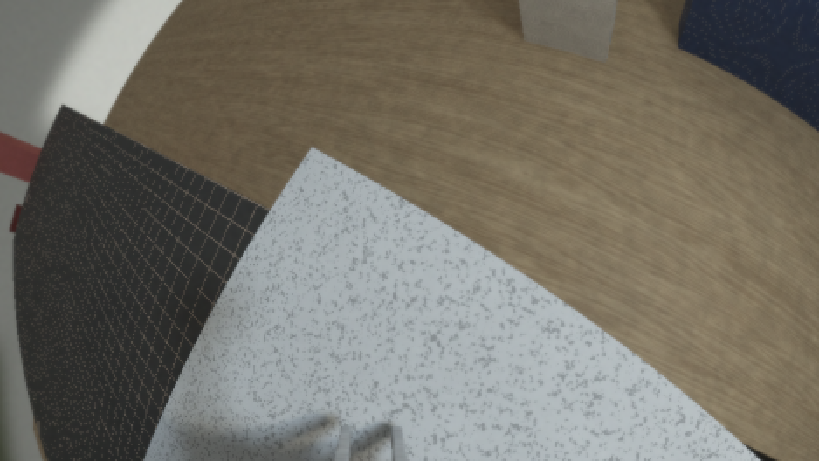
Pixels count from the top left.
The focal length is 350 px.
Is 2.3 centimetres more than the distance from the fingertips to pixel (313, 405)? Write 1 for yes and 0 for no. 0
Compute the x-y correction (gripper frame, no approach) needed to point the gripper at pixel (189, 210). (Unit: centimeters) Left 13 centimetres, up 7 centimetres.
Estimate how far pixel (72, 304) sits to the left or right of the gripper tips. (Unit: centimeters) Left 38 centimetres.
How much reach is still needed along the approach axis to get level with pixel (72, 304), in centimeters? 18 centimetres.
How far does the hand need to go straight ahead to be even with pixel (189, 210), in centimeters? 12 centimetres.
